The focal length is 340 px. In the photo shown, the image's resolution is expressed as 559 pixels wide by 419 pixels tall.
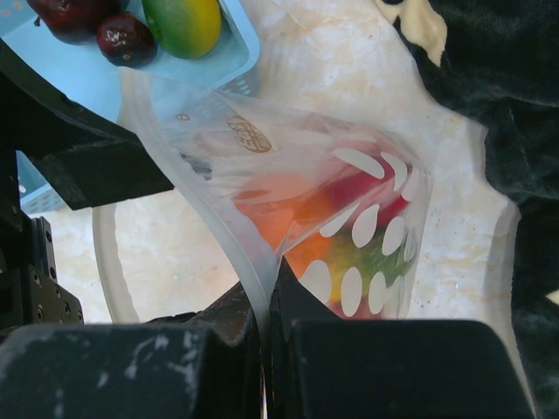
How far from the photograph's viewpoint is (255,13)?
34.5cm

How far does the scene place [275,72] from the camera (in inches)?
13.61

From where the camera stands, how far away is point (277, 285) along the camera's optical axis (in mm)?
105

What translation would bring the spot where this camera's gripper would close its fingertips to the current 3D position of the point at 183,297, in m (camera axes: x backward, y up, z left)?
(-0.216, -0.070, 0.098)

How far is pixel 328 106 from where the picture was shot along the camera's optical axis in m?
0.34

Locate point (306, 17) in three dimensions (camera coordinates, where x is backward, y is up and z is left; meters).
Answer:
(-0.341, 0.196, -0.027)

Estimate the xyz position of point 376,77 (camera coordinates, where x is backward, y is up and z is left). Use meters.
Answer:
(-0.337, 0.134, -0.096)

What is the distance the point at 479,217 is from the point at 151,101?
1.040 ft

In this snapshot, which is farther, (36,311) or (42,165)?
(42,165)

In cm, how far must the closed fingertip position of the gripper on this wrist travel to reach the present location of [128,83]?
10.0

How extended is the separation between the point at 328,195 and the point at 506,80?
175 millimetres

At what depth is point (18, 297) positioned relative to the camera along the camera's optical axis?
0.374ft

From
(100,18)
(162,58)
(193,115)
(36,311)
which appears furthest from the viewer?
(162,58)

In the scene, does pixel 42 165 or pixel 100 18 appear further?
pixel 100 18

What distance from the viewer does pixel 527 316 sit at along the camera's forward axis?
0.29 meters

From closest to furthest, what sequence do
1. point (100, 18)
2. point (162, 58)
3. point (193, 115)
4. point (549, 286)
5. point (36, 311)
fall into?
point (36, 311) < point (193, 115) < point (549, 286) < point (100, 18) < point (162, 58)

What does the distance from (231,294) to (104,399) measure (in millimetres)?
68

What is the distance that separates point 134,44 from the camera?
1.036ft

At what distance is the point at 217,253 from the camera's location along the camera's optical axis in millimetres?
359

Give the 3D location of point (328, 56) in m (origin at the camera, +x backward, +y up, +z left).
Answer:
(-0.340, 0.156, -0.049)

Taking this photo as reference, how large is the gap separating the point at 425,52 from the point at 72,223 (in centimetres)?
39.9

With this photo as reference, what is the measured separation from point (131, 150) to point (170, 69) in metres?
0.23

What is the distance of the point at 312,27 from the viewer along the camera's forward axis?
341mm

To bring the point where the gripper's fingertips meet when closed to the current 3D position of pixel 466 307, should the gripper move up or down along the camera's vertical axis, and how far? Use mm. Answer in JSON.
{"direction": "down", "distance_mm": 75}

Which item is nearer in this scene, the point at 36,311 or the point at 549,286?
the point at 36,311

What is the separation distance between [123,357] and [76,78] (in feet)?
1.37

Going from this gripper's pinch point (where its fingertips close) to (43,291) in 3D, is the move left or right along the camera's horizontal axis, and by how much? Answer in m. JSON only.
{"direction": "left", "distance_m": 0.084}
